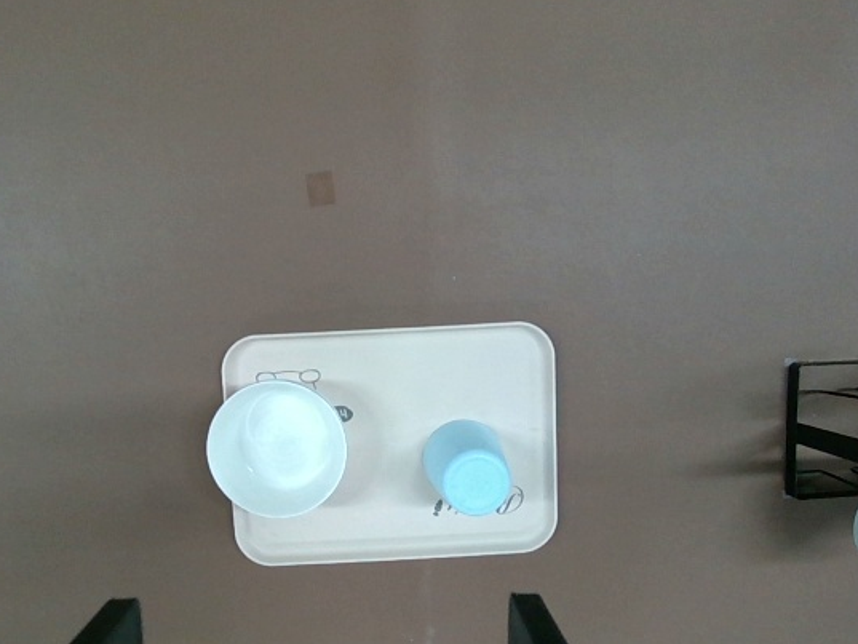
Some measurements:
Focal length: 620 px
Does the white bowl at (278, 448) appear somewhere other than left of the photo's centre?
[A] yes
[B] no
Answer:
[B]
If the white bowl at (278, 448) were shoved to the left across the picture, would it head toward the edge or the middle?
[A] the middle
[B] the edge
Answer:
[B]
